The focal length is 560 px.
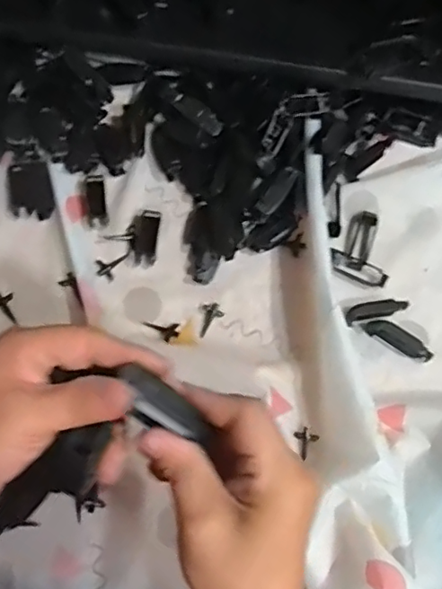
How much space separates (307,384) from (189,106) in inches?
10.04

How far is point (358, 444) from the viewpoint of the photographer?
387mm

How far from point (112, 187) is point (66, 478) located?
30.2cm

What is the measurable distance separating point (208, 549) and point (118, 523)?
7.66 inches

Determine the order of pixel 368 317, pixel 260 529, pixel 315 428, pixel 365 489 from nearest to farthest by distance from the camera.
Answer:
pixel 260 529 → pixel 365 489 → pixel 315 428 → pixel 368 317

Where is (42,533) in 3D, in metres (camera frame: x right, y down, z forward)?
(-0.130, 0.174, 0.405)

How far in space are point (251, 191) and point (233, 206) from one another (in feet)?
0.07

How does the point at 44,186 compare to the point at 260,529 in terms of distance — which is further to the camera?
the point at 44,186

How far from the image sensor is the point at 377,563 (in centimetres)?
36.8

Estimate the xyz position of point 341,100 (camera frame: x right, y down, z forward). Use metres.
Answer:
(0.106, -0.170, 0.500)

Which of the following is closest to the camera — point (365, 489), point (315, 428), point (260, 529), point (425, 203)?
point (260, 529)

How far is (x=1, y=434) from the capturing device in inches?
9.42

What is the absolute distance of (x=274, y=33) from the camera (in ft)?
1.70

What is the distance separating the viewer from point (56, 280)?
467 millimetres

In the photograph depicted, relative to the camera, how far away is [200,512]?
242 millimetres

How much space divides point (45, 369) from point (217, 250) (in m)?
0.24

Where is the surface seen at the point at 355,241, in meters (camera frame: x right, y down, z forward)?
(0.117, -0.047, 0.497)

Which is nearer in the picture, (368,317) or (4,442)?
(4,442)

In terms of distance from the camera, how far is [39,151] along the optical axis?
493 millimetres

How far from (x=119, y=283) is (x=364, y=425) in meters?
0.22

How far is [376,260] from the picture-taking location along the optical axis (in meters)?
0.49

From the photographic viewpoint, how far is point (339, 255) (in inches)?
19.46

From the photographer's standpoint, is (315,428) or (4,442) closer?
(4,442)
